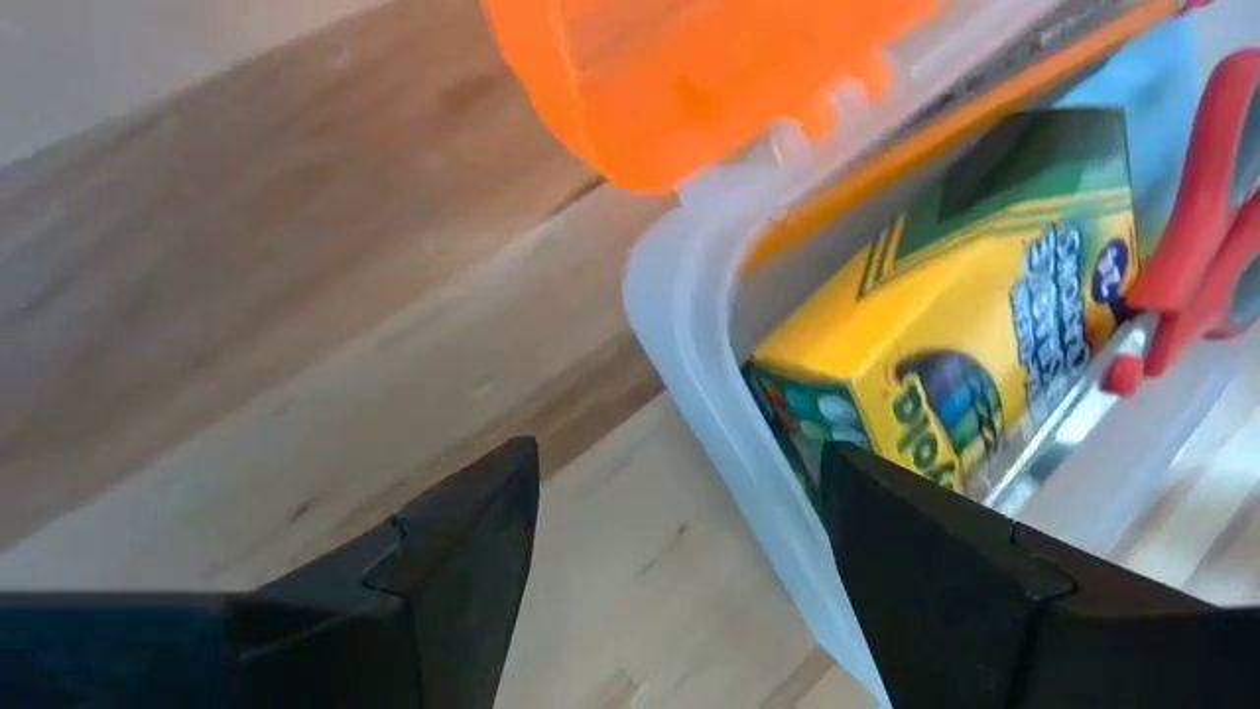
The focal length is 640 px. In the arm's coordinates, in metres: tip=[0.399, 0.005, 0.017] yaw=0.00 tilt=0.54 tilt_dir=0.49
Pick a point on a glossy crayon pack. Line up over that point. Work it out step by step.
Glossy crayon pack: pixel (945, 355)
Spot straight below the gripper: (618, 438)
Error right in the image ≈ 0.063 m
Error up in the image ≈ 0.017 m
Image right, in the arm's axes = (cos(yaw), sin(yaw)) = (cos(0.00), sin(0.00)) = (1.000, 0.000)
Image up, in the arm's axes = (-sin(yaw), cos(yaw)) = (0.000, 1.000)
Move = error right × image right + error up × image up = 0.063 × (1.000, 0.000) + 0.017 × (0.000, 1.000) = (0.063, 0.017) m
Goal = tip + move = (0.399, 0.005) + (0.063, 0.017) = (0.462, 0.022) m
Length of the move = √(0.063² + 0.017²) = 0.065 m
Already lined up (within 0.02 m)? 0.065 ≥ 0.02, so no
